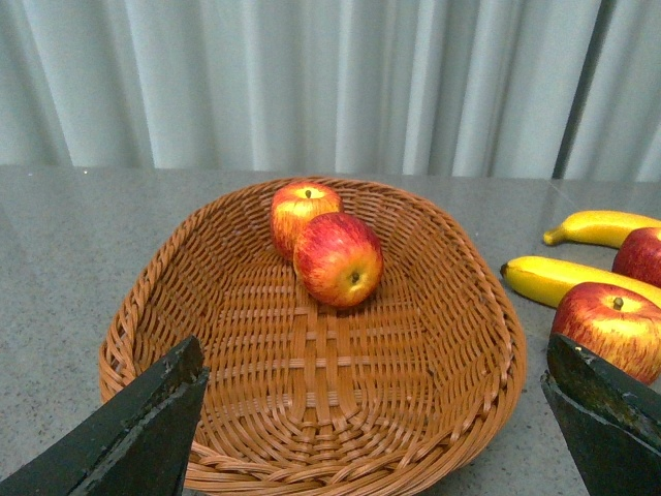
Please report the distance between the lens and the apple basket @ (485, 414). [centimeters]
I'd say 18 centimeters.
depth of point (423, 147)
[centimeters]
Maybe 64 centimeters.
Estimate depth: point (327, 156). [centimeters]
It's about 67 centimeters away.
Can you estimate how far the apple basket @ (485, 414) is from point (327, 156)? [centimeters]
About 54 centimeters apart.
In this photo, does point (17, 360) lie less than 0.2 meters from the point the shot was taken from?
no
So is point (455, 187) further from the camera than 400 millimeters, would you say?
yes
